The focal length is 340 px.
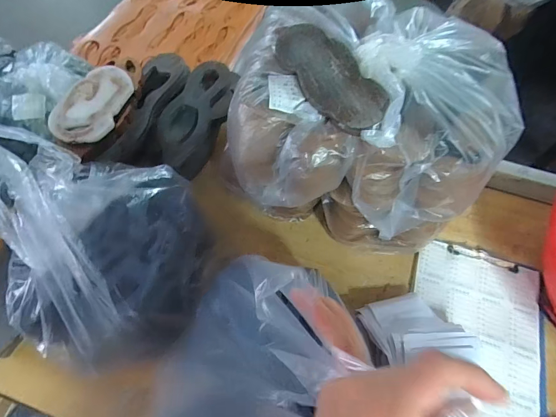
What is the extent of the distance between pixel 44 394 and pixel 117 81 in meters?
0.504

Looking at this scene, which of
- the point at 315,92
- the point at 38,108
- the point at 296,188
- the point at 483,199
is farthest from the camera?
the point at 38,108

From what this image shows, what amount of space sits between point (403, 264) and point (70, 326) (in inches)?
20.14

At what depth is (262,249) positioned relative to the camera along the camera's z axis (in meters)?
0.599

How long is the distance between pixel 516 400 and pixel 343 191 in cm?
40.1

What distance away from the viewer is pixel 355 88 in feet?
1.426

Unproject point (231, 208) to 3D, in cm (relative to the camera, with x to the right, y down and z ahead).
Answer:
(-8.7, -0.1, 64.5)

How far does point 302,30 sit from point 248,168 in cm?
20.4

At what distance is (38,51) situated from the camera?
2.495 ft

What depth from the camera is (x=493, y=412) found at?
1.651 feet

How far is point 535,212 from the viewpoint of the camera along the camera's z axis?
642 millimetres

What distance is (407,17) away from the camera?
51.0 centimetres

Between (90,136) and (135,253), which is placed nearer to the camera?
(135,253)

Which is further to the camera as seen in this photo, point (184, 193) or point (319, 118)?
point (184, 193)

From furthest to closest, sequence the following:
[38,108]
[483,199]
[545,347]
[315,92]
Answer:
1. [38,108]
2. [483,199]
3. [545,347]
4. [315,92]

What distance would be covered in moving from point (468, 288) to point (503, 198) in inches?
7.87

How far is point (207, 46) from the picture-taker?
1425 millimetres

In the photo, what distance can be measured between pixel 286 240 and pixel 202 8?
1386 mm

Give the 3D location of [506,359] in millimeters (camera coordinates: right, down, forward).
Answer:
(353, 234, 530)

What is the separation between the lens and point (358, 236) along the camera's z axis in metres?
0.558

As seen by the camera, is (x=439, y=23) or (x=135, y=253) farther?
(x=439, y=23)

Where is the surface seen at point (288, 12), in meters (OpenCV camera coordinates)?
(0.016, -0.306, 0.534)

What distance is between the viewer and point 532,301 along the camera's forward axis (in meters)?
0.576
